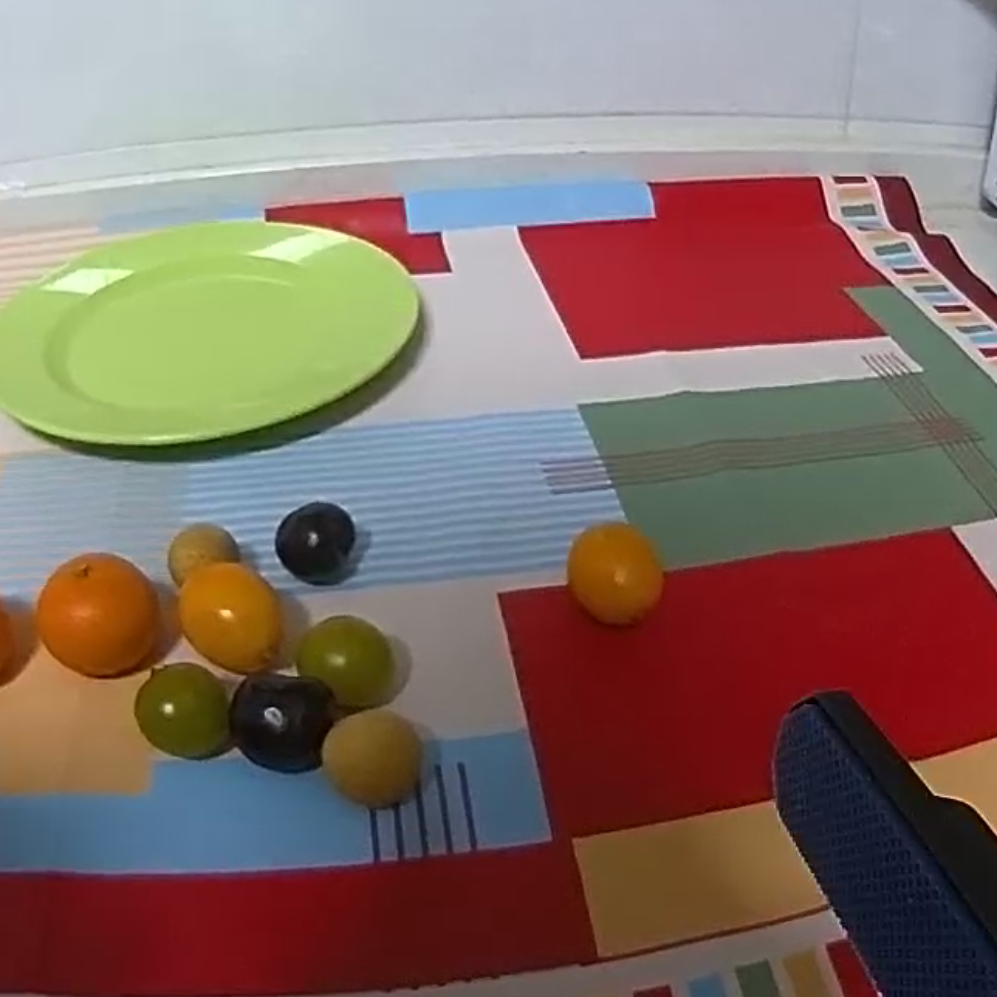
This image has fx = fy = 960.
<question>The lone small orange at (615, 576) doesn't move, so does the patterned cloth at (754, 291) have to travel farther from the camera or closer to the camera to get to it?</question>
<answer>Closer.</answer>
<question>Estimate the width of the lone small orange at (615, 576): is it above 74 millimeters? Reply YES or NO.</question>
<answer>NO.</answer>
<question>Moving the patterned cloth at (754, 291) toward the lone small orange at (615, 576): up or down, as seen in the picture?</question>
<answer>Down.</answer>
